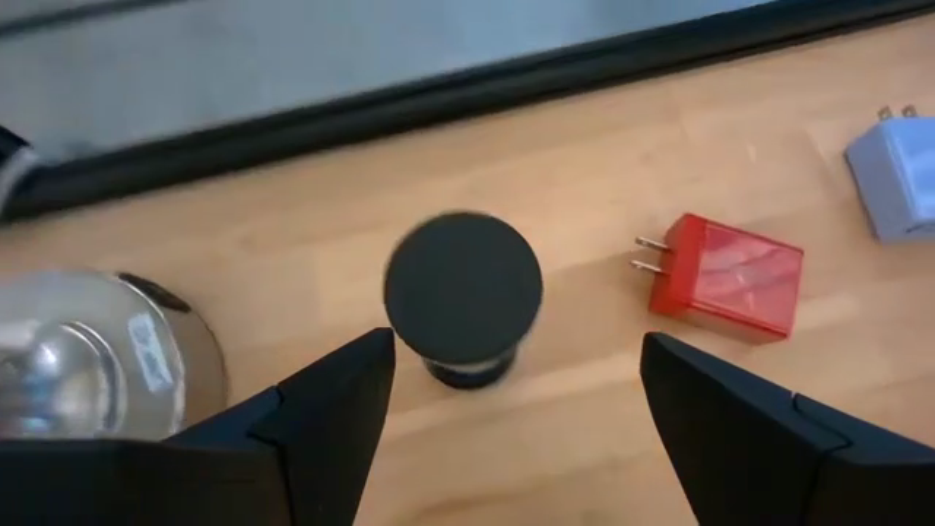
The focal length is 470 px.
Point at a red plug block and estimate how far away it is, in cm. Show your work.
Pixel: (726, 273)
Edges: (702, 325), (731, 227)
Span in the image = sqrt((731 - 702)**2 + (325 - 227)**2) = 102 px
Actual span ~ 4.7 cm
Distance = focal length * actual span / span in the image = 470 * 4.7 / 102 = 21.7 cm
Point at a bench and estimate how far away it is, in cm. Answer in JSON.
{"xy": [614, 161], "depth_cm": 25.8}
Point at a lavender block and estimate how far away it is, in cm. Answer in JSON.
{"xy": [893, 174], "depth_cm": 23.1}
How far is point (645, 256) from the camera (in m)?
0.241
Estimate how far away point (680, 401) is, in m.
0.088
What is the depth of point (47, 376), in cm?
17.4
